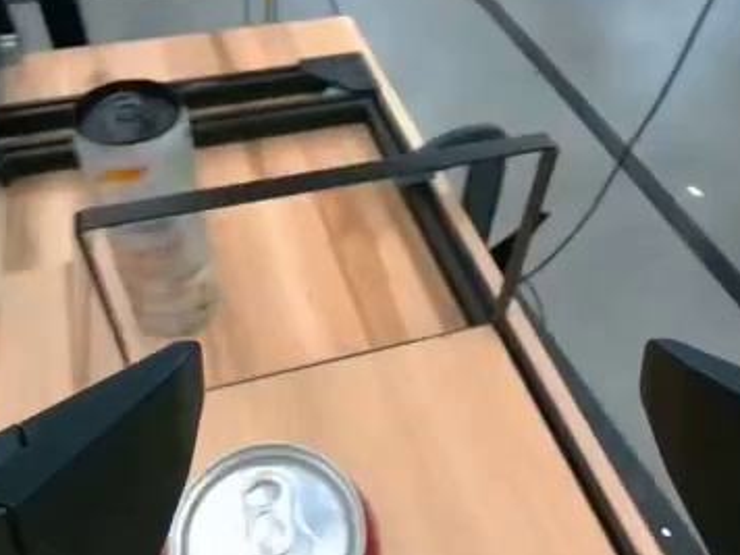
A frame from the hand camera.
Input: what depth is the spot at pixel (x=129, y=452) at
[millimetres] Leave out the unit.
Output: 82
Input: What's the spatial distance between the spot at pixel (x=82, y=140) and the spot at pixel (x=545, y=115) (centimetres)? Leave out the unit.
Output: 191.7
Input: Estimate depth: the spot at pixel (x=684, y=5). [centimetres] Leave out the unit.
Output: 259.2
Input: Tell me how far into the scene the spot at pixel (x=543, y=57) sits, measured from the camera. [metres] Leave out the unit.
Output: 2.289
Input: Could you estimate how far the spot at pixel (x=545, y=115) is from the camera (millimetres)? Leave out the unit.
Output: 2065
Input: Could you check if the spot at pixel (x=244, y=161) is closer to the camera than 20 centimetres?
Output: nope
